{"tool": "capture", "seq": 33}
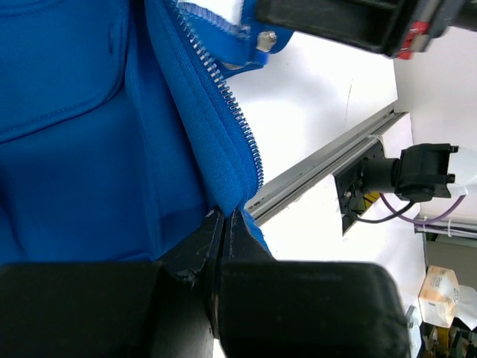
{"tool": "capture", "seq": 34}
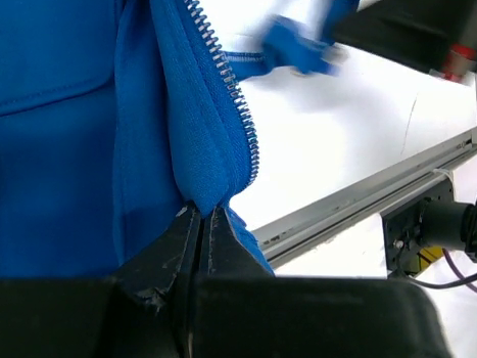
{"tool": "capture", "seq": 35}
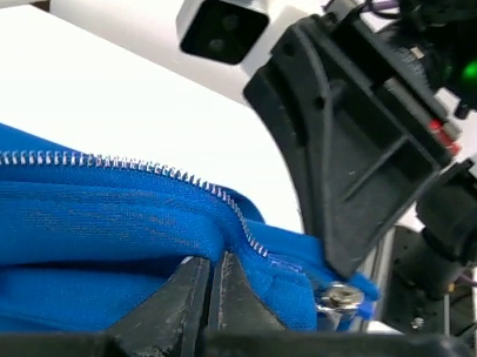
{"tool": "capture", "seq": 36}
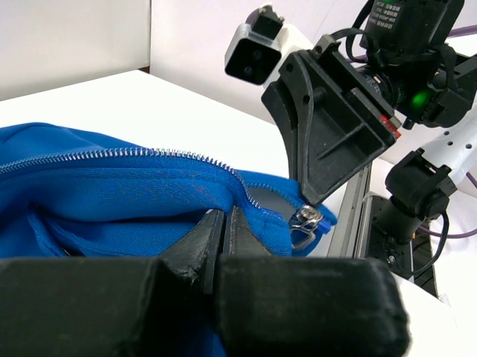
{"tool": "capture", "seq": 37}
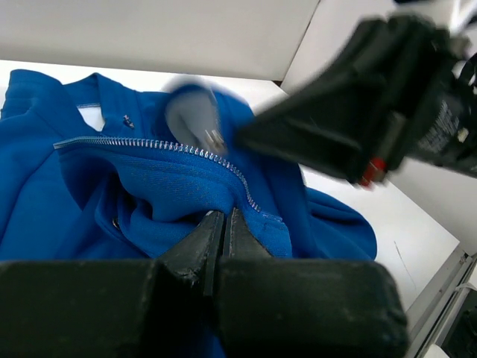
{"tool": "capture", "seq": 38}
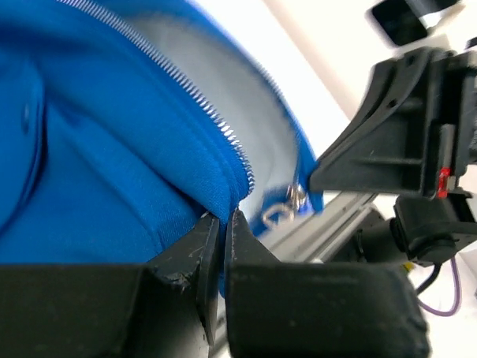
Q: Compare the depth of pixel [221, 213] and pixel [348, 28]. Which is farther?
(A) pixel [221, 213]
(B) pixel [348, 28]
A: (B)
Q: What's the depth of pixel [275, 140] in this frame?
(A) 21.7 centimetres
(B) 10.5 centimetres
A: (A)
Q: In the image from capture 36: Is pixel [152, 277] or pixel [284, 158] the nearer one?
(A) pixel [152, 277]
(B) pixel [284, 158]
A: (A)
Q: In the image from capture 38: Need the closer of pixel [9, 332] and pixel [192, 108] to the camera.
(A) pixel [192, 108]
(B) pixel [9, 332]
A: (B)
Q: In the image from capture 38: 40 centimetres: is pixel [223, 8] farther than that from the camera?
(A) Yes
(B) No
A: (A)
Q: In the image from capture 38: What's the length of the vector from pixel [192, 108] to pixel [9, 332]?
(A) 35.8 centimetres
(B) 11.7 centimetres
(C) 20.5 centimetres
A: (B)
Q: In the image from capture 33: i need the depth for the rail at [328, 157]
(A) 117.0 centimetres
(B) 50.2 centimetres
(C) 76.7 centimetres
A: (B)
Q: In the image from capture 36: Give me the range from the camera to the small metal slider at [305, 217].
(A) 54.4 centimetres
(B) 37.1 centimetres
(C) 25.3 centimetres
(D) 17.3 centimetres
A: (D)
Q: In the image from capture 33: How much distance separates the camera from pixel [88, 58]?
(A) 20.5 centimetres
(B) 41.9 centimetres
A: (A)
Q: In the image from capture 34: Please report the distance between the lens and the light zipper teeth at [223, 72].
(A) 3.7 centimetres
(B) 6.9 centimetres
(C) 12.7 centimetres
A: (C)
